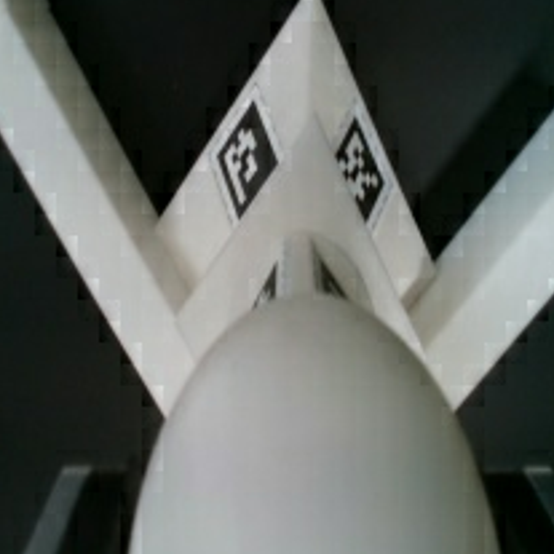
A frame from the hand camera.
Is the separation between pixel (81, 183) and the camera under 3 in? No
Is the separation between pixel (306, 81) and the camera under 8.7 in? Yes
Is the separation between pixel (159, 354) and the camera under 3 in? No
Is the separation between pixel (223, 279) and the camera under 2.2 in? No
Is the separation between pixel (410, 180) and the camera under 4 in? No
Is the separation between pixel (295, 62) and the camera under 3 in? No
